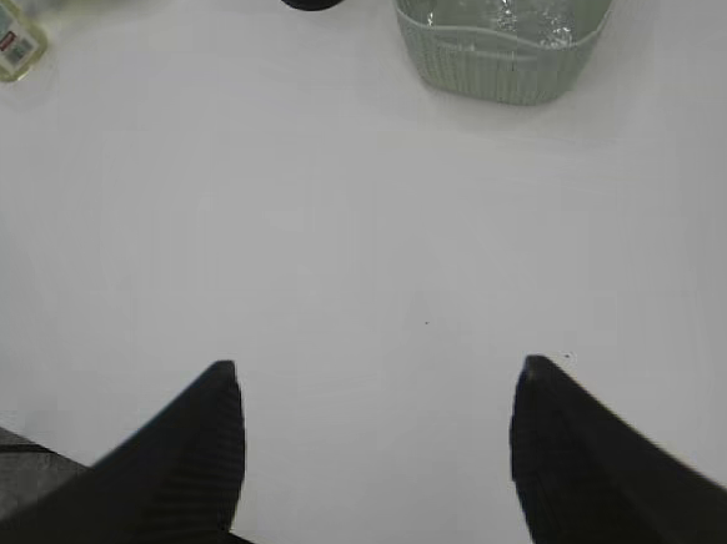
Please tell me the depth of the basket at <502, 72> as seen from the camera. Round it. Tell me briefly.
Somewhere near 0.43 meters.
Please tell me the depth of the point at <723, 147> as seen from the camera. Round it. Tell me briefly.
Somewhere near 0.45 meters.
Please tell me the depth of the point at <89, 310> as seen from the camera. Round it. Tell me briefly.
Somewhere near 0.48 meters.
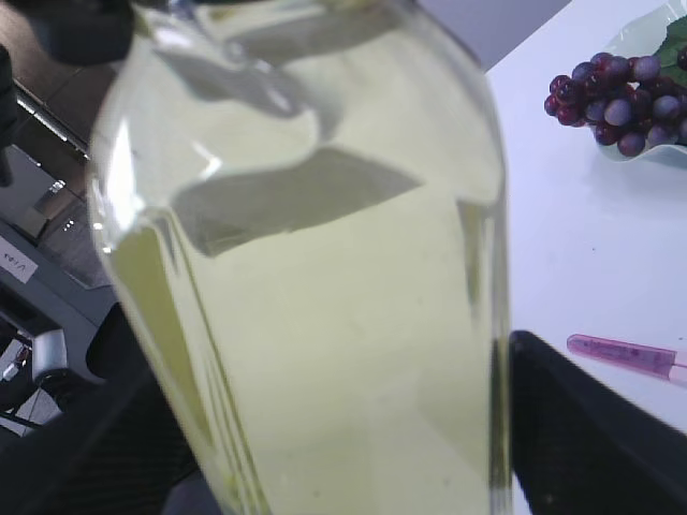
Please tell me the depth of the grapes at <616, 104> as seen from the camera. Round it. Tell me briefly.
Somewhere near 0.38 meters.
Please tell me the depth of the point at <117, 461> as seen from the camera. Round it. Tell me briefly.
Somewhere near 0.09 meters.
Please tell me the depth of the point at <578, 53> as seen from the camera. Round it. Tell me briefly.
Somewhere near 0.63 meters.
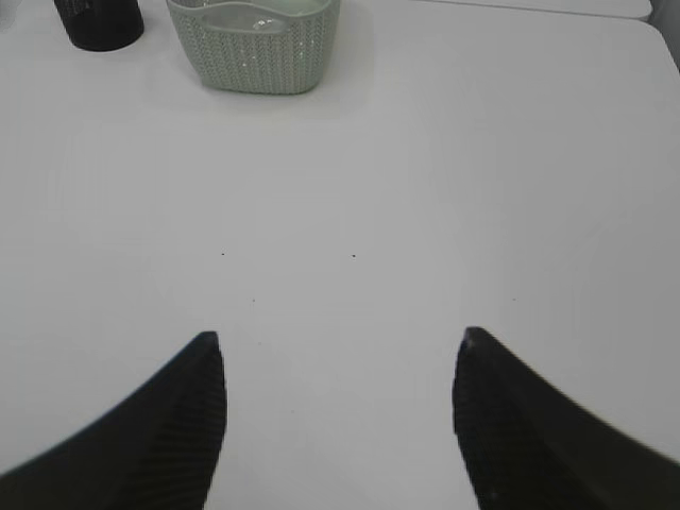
Please tell me the depth of the basket at <254, 48> as seen from the camera. Round it. Tell me briefly.
Somewhere near 0.46 meters.
Please tell me the depth of the point at <150, 170> as seen from the camera. Round it. Tell me briefly.
Somewhere near 0.45 meters.
Please tell me the depth of the point at <157, 176> as seen from the camera. Round it. Tell me briefly.
Somewhere near 0.45 meters.
